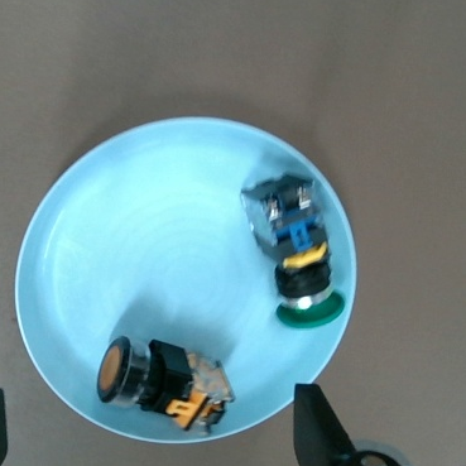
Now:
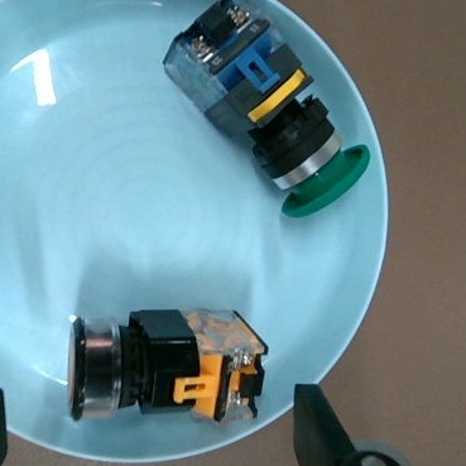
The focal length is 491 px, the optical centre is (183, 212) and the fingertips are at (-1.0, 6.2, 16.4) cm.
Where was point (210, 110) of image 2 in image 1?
[259, 237]
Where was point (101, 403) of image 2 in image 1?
[126, 397]
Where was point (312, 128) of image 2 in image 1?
[317, 280]
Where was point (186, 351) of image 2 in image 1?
[185, 384]
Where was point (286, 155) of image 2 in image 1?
[294, 290]
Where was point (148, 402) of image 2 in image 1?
[150, 406]
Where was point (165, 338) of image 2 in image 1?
[175, 371]
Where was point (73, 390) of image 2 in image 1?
[111, 385]
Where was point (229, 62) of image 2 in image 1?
[286, 225]
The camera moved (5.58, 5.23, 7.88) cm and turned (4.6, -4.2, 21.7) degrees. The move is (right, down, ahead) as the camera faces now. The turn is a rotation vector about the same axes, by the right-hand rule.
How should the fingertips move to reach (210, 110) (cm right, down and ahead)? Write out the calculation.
Same point in image 1: (259, 237)
Lens distortion: small
Corrected for the turn = (259, 237) rotated by (-4.6, 4.2, -21.7) degrees = (307, 239)
Shift in y = 239 - 110 = 129 px
Pixels from centre = 239 - 212 = 27 px
Depth = (focal length · move down - pixels from centre · move ahead) / shift = (491 · 5.23 - 27 · 7.88) / 129 = (2567.93 - 212.76) / 129 = 2355.17 / 129 = 18.3 cm
Right of the camera = (x - centre x) · depth / focal length = (210 - 183) · 18.3 / 491 = 1.0 cm
Down from the camera = (y - centre y) · depth / focal length = (110 - 212) · 18.3 / 491 = -3.8 cm
From the fingertips = (right, down, depth) - fingertips = (1.0, -3.8, 18.3) - (-1.0, 6.2, 16.4) = (2.0, -10.0, 1.9) cm
Between the fingers? no
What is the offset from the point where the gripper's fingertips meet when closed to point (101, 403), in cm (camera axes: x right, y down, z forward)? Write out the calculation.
Same point in image 1: (126, 397)
Lens distortion: small
Corrected for the turn = (126, 397) rotated by (-4.6, 4.2, -21.7) degrees = (242, 444)
Shift in x = 242 - 101 = 141 px
Pixels from centre = 242 - 183 = 59 px
Depth = (focal length · move right - pixels from centre · move ahead) / shift = (491 · 5.58 - 59 · 7.88) / 141 = (2739.78 - 464.92) / 141 = 2274.86 / 141 = 16.1 cm
Right of the camera = (x - centre x) · depth / focal length = (101 - 183) · 16.1 / 491 = -2.7 cm
Down from the camera = (y - centre y) · depth / focal length = (403 - 212) · 16.1 / 491 = 6.3 cm
From the fingertips = (right, down, depth) - fingertips = (-2.7, 6.3, 16.1) - (-1.0, 6.2, 16.4) = (-1.7, 0.1, -0.3) cm
Between the fingers? yes
